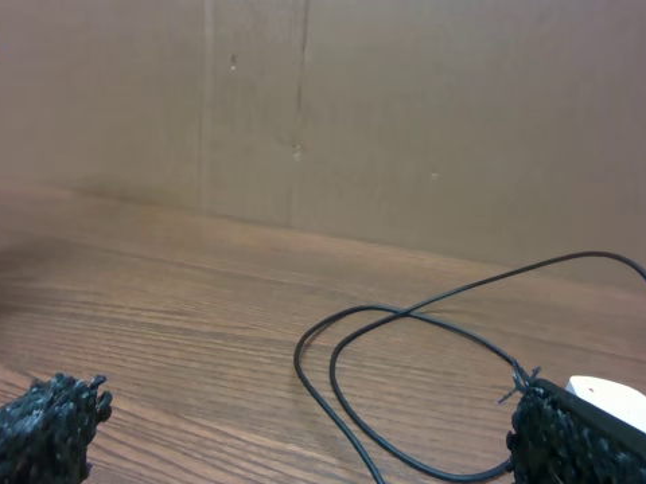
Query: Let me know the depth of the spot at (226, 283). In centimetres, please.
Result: about 50.4 cm
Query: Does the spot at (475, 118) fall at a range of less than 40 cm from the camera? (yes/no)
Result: no
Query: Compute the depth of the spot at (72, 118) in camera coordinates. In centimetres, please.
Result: about 66.8 cm
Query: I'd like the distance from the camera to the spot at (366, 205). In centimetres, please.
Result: about 62.2 cm
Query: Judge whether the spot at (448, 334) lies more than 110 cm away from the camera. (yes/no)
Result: no
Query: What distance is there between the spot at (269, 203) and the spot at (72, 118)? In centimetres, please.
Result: about 34.3 cm
